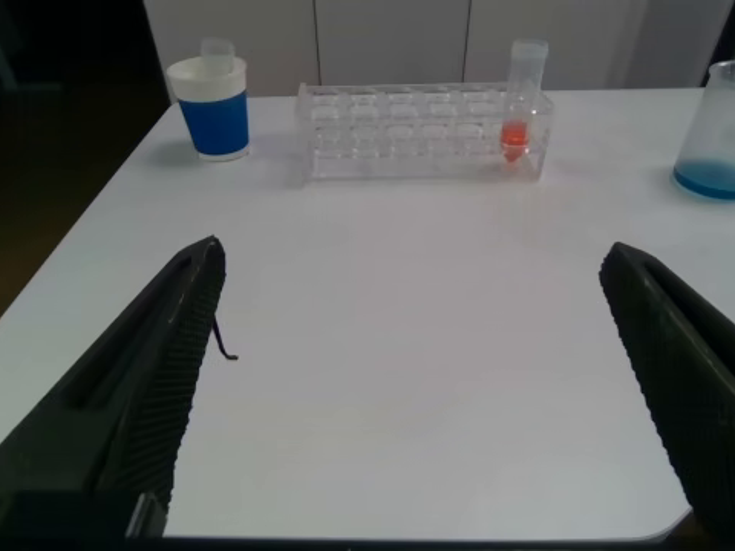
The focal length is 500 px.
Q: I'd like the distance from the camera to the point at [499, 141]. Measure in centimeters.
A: 47.6 cm
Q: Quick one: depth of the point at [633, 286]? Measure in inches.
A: 4.2 in
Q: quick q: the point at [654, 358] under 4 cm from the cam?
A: no
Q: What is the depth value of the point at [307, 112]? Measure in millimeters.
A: 461 mm
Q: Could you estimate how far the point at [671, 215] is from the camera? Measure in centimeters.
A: 43.6 cm
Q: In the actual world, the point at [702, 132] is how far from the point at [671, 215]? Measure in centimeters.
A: 8.0 cm
